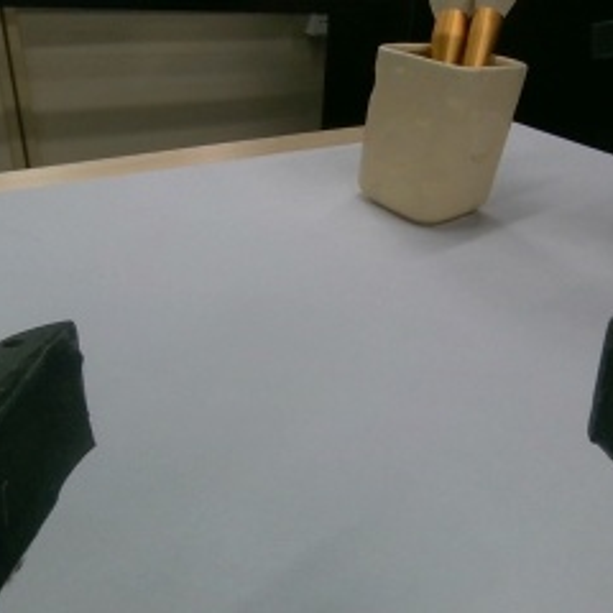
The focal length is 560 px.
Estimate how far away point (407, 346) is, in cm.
27.6
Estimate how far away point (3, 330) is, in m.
0.26
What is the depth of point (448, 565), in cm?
17.8
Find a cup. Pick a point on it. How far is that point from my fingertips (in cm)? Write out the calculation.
Where the fingertips would meet: pixel (334, 338), depth ~ 11.2 cm
Cup: pixel (443, 105), depth ~ 34.6 cm
Ahead = object depth - fingertip depth = 34.6 - 11.2 = 23.4 cm
Right of the fingertips ~ 9.1 cm
Down from the fingertips ~ -13.2 cm
Distance = sqrt(ahead**2 + right**2 + down**2) = sqrt(23.4**2 + 9.1**2 + (-13.2)**2) = 28.4 cm
